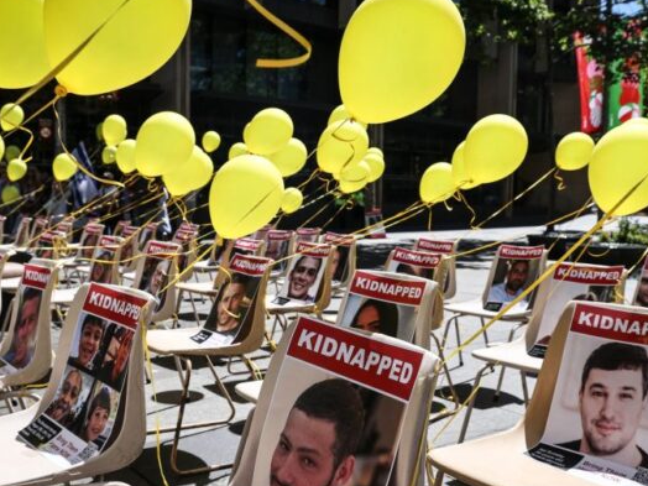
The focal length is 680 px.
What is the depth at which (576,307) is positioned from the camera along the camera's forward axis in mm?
2575

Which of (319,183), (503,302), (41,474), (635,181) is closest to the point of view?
(41,474)

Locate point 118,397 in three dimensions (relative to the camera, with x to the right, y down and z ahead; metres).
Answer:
(-0.73, 0.55, 2.40)

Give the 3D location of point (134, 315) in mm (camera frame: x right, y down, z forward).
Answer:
(-702, 270, 2505)

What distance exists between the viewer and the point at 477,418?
14.6 feet

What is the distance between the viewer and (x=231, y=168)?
12.2ft

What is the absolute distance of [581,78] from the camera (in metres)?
23.0

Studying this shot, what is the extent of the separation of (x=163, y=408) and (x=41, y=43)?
2.58 meters

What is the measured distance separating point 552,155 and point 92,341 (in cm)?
1724

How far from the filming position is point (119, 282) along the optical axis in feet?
19.0

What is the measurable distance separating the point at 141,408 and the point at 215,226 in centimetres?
157

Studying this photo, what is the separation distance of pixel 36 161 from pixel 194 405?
15.0 meters

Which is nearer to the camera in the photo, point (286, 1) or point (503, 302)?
point (503, 302)

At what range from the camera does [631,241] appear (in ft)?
39.4

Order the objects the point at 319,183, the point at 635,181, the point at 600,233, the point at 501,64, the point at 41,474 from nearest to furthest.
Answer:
the point at 41,474
the point at 635,181
the point at 600,233
the point at 319,183
the point at 501,64

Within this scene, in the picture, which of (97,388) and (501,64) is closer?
(97,388)

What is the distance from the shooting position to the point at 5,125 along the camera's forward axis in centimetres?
296

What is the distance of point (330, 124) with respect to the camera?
20.3ft

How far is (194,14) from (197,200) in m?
5.52

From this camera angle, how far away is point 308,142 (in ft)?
76.0

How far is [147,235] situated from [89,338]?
648cm

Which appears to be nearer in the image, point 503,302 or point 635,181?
point 635,181

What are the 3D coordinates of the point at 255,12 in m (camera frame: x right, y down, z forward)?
(-2.07, -6.91, 20.38)
